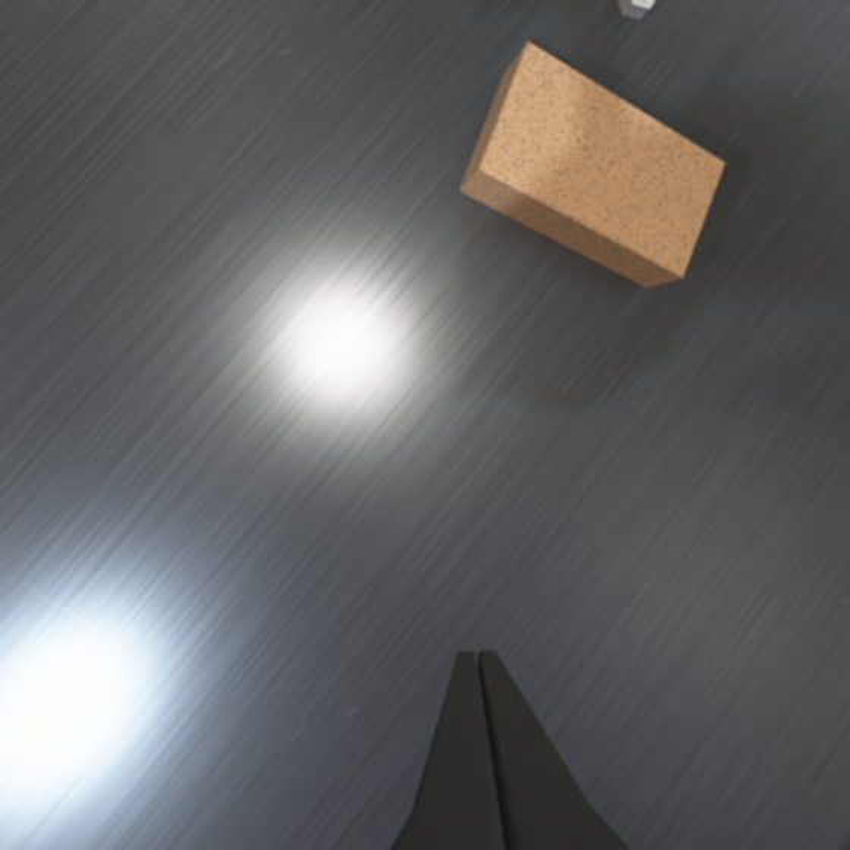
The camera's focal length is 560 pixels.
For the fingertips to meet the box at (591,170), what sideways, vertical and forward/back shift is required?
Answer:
The arm brings its fingertips to the box by translating the gripper 5 centimeters to the right, 9 centimeters up and 13 centimeters forward.
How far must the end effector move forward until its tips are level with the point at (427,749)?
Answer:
Measured along the approach axis, the fingertips are short of the point at (427,749) by 7 centimeters.
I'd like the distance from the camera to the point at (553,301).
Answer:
From the lens, the point at (553,301) is about 22 centimeters away.
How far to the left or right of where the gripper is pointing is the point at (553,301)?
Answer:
Measured left/right from the fingertips, the point at (553,301) sits 4 centimeters to the right.
